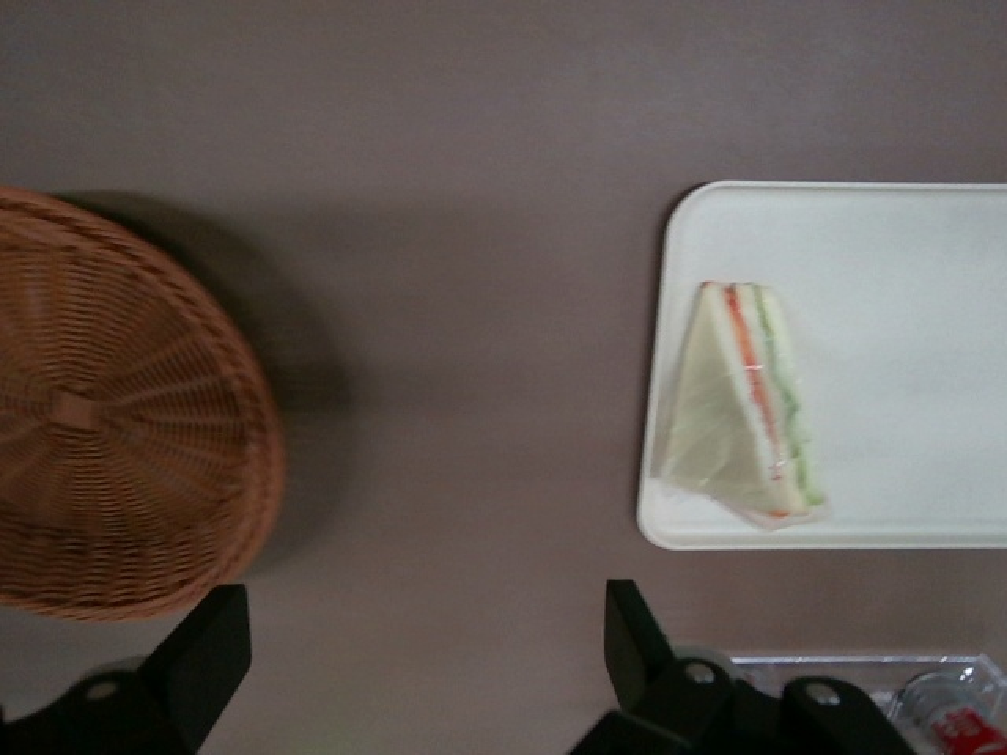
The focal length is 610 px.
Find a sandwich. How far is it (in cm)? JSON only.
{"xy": [738, 408], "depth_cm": 41.9}
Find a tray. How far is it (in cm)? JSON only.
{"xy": [899, 283], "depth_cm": 39.5}
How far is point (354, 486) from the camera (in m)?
0.448
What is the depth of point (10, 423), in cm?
41.3
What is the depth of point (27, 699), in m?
0.522
